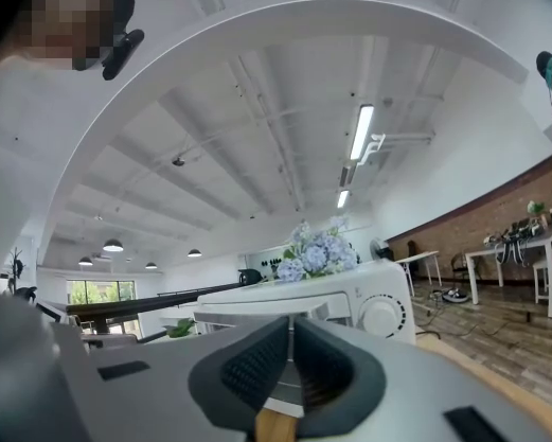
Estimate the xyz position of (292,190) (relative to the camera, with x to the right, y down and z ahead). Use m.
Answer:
(0.495, -0.922, 4.721)

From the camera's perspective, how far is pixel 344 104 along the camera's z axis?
2.221 m

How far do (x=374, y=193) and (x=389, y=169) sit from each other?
1545 mm

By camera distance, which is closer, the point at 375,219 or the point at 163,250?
the point at 375,219

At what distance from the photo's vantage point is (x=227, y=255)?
629.2cm

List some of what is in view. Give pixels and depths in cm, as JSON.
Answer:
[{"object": "round white control knob", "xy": [384, 313], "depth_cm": 12.8}]

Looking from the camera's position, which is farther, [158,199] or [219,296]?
[158,199]

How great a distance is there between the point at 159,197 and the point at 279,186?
3658mm

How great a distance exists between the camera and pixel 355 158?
2801mm

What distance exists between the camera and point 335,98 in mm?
2196

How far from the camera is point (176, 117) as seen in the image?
2.185 metres

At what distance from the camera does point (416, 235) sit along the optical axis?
11.015 feet

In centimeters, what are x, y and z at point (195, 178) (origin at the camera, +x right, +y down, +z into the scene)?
(-213.0, -113.4, 403.4)

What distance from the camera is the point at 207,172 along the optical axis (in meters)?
3.875

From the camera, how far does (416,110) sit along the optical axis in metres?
1.985

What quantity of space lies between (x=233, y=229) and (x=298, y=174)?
11.967ft

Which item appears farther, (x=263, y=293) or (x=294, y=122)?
(x=294, y=122)

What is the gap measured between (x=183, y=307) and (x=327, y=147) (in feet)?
28.204
